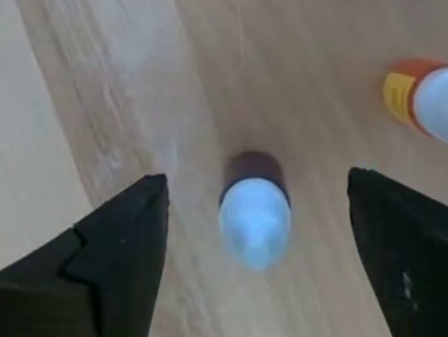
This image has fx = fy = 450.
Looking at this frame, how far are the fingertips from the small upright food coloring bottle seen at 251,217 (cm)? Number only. 1.0
